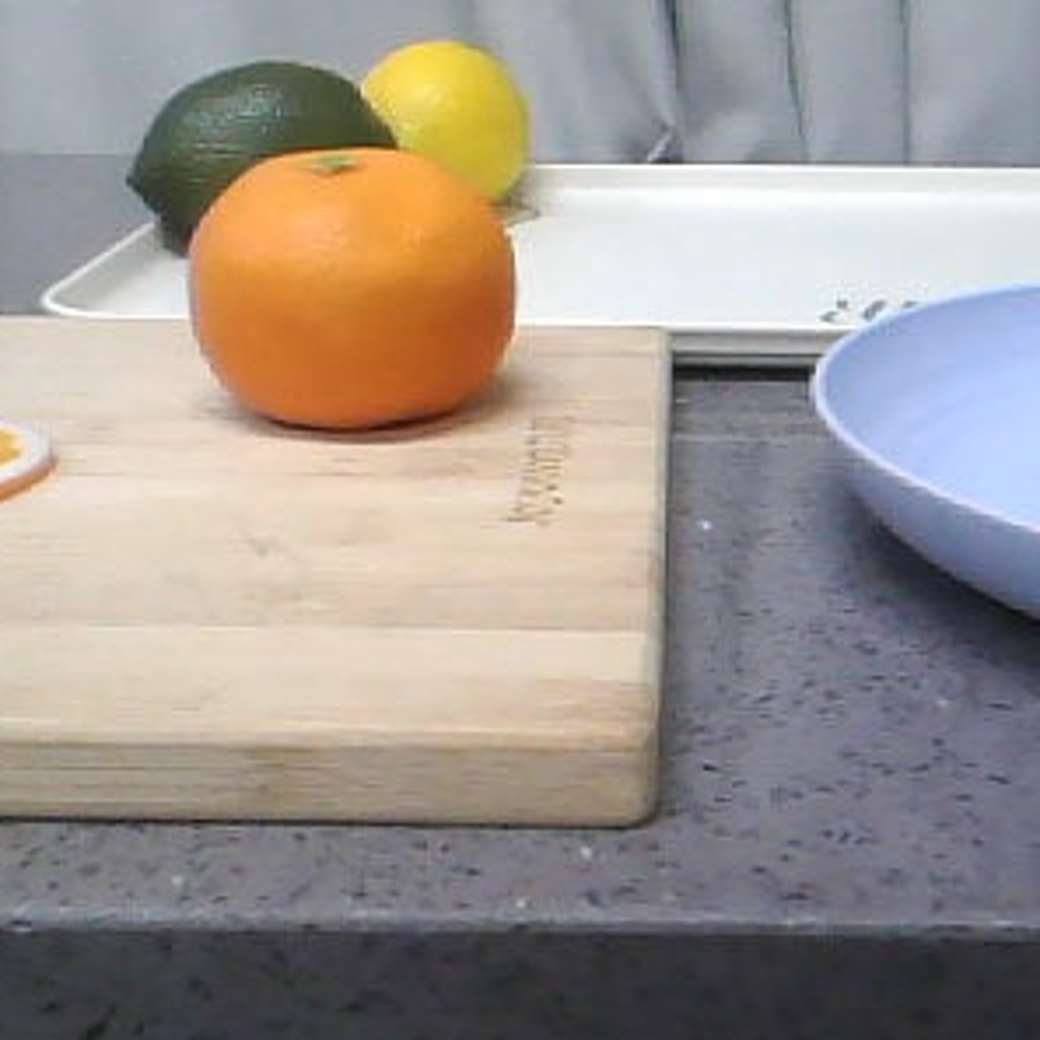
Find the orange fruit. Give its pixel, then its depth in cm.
(334, 288), 36.2 cm
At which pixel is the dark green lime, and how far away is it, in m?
(222, 124), 0.584 m
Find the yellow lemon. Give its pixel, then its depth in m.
(442, 103), 0.638 m
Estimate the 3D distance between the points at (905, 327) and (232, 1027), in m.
0.253
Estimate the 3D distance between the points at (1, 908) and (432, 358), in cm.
17.1
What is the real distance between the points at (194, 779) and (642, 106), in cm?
62.6
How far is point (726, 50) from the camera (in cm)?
80.3
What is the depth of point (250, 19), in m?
0.810
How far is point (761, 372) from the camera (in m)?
0.484
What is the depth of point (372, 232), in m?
0.367
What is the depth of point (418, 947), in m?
0.245
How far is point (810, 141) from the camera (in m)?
0.825
